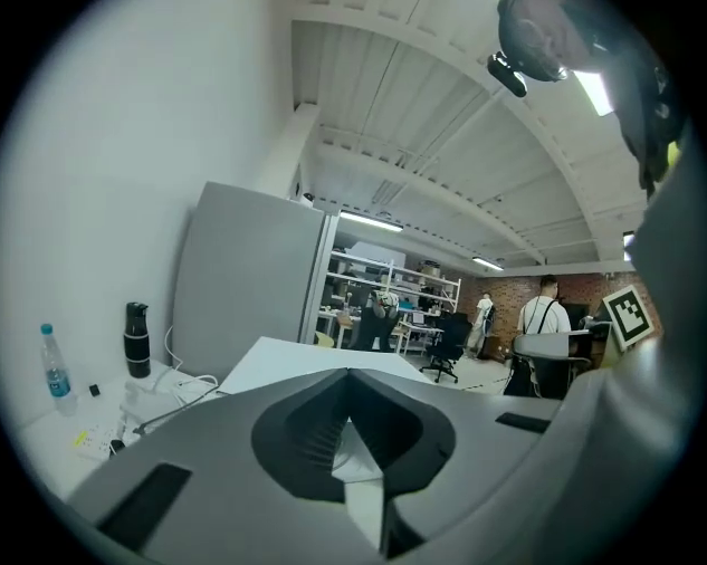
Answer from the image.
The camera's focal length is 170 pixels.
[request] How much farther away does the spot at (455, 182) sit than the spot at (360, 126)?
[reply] 0.49 m
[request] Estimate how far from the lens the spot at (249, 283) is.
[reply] 0.54 m
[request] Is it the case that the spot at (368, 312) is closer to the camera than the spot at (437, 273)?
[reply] Yes
